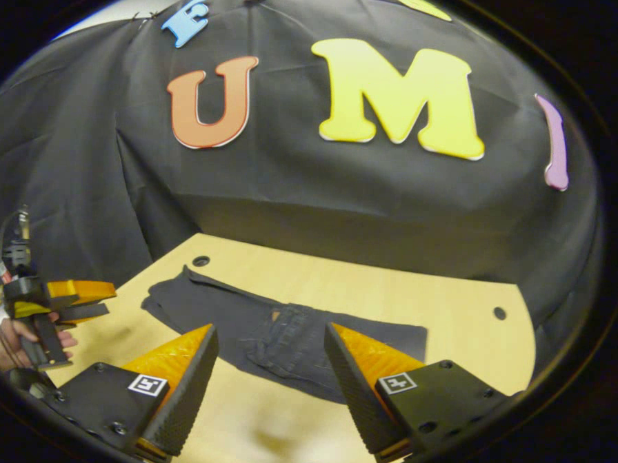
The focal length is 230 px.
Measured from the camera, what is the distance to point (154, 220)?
71.2 cm

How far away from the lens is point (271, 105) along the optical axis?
451 mm

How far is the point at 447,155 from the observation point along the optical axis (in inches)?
15.34

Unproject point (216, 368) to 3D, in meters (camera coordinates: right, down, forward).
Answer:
(-0.152, 0.276, 0.296)

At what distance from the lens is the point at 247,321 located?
15.76 inches

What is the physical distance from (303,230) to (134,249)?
71.7cm

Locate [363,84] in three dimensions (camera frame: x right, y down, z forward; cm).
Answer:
(13.7, -36.2, 37.5)

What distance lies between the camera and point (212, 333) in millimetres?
120

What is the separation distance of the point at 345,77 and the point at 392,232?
42.6 centimetres

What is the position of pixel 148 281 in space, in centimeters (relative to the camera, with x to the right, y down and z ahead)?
(-44.3, 16.0, 48.7)

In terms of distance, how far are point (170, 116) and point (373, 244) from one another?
2.380 feet

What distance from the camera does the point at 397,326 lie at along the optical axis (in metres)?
0.390

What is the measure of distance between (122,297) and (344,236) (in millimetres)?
630

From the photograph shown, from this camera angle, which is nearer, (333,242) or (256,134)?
(256,134)

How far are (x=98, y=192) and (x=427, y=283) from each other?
1.098m

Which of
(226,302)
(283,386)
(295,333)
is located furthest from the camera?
(226,302)

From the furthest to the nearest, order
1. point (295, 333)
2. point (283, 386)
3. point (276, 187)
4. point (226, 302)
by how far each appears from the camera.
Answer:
point (276, 187)
point (226, 302)
point (295, 333)
point (283, 386)

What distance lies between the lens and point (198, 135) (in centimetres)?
50.8

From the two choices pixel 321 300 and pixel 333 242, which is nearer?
pixel 321 300

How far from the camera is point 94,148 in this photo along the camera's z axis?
426 millimetres

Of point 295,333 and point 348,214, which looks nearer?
point 295,333

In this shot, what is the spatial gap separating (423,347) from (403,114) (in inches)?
20.95

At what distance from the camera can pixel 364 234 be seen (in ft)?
1.790
